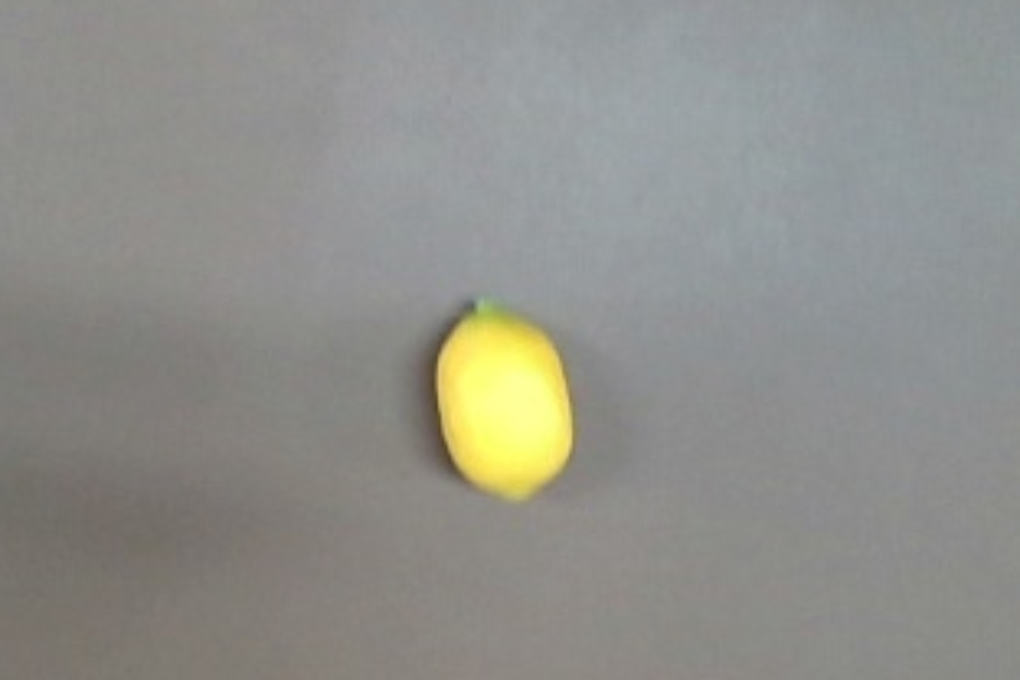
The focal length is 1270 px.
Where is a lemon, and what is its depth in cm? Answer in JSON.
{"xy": [505, 400], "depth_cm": 55.4}
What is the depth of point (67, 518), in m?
0.640
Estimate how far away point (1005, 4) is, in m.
0.587
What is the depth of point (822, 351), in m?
0.611
